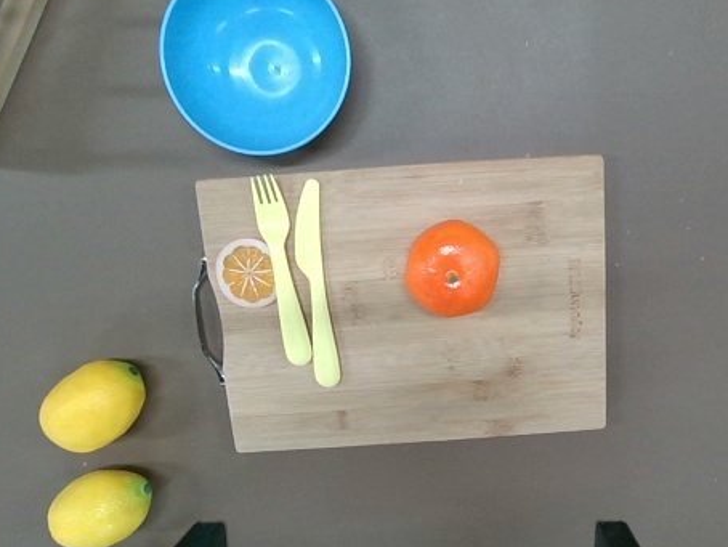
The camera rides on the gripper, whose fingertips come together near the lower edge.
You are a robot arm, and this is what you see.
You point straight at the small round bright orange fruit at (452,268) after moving 1.0cm right and 5.9cm up.
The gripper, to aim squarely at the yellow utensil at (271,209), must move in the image up.
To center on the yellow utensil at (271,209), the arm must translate left.
